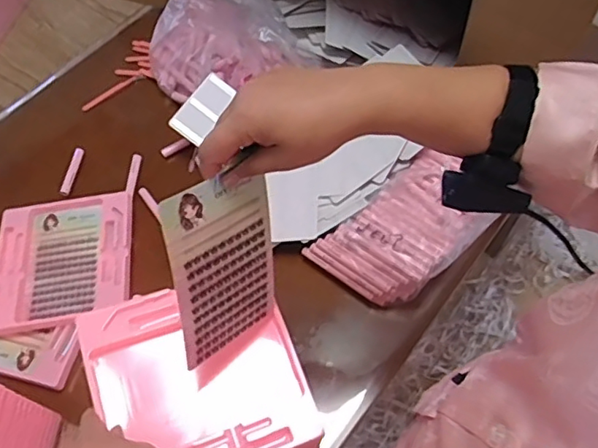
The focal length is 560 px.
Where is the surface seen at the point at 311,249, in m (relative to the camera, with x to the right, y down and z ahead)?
(0.018, 0.038, 0.820)

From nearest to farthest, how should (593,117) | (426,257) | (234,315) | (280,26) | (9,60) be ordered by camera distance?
(593,117) < (234,315) < (426,257) < (280,26) < (9,60)

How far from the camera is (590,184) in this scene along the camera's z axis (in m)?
0.429

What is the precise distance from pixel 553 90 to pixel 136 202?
0.665 metres

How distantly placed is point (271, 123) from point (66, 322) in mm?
529

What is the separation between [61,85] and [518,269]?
1334 millimetres

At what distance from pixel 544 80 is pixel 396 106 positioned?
0.388ft

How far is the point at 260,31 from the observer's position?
868 millimetres

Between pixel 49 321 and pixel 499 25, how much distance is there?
73.5cm

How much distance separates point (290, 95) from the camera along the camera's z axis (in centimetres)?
41.0

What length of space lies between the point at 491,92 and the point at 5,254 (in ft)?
2.368

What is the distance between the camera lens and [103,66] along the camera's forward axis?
1077mm

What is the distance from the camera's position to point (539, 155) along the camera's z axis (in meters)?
0.431

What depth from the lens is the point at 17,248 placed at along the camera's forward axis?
840mm

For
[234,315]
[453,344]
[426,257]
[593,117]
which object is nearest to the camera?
[593,117]

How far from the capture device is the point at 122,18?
2.510 m

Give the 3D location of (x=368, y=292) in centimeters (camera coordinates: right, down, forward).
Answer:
(9.8, 9.7, 79.1)

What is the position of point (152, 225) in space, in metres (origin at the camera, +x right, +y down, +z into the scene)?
(-0.231, 0.002, 0.899)

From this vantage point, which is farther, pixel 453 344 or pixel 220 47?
pixel 453 344

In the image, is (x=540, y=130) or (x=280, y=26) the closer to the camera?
(x=540, y=130)

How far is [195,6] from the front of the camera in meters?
0.906

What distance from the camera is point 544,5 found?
2.322ft
